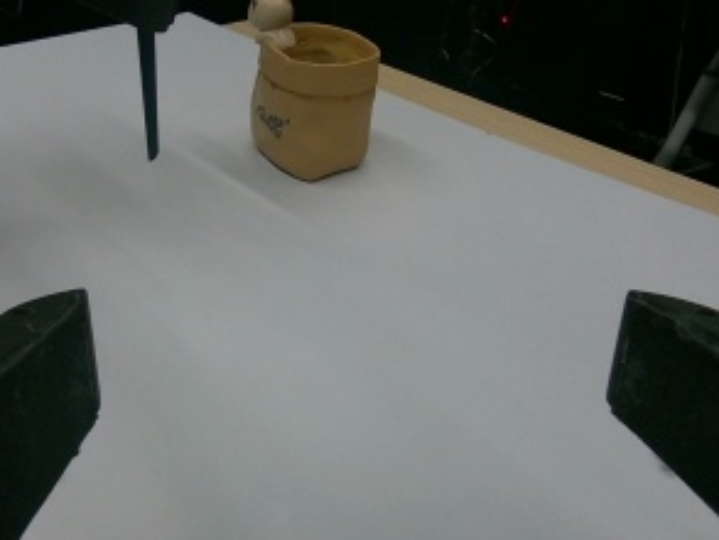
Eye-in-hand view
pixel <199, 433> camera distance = 195 millimeters
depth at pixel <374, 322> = 252 millimeters
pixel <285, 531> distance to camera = 172 millimeters
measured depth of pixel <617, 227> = 338 millimeters
